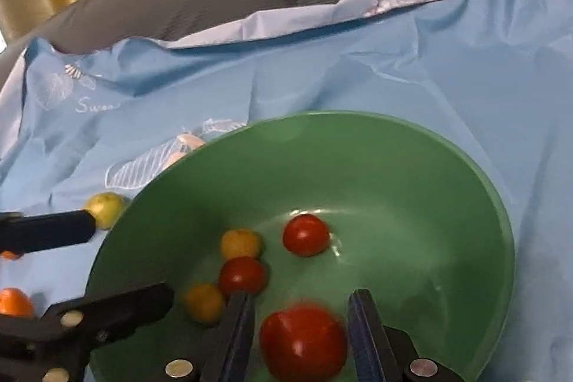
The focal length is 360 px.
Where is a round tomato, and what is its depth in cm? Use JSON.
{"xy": [242, 274], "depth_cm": 22.0}
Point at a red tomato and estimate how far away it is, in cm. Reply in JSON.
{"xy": [304, 234], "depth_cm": 23.4}
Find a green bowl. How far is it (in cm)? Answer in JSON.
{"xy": [418, 224], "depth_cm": 21.4}
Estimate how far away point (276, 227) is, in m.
0.257
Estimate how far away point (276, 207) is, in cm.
25.8
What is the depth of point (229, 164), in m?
0.240
